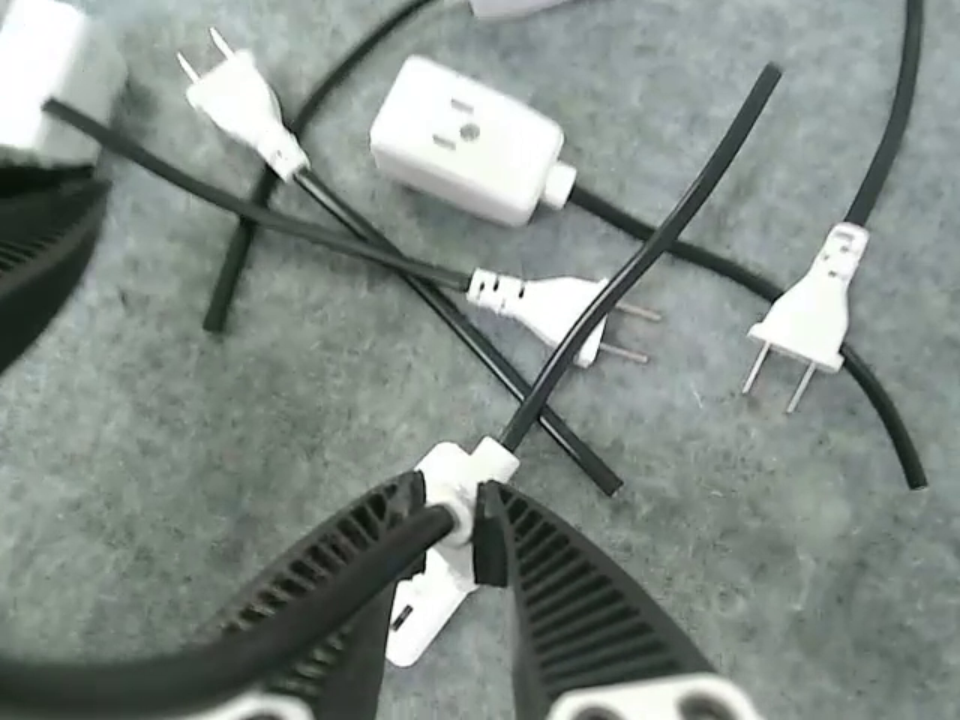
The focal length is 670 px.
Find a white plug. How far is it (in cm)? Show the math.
Location: (458, 141)
Edges: (383, 106), (569, 193)
Span in pixels = √((569 - 383)² + (193 - 106)²) = 205 px
Real span ≈ 5.4 cm
Depth = focal length · real span / span in pixels = 670 · 5.4 / 205 = 17.6 cm
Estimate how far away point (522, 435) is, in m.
0.181
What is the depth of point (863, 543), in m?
0.182
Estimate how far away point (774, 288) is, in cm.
19.0
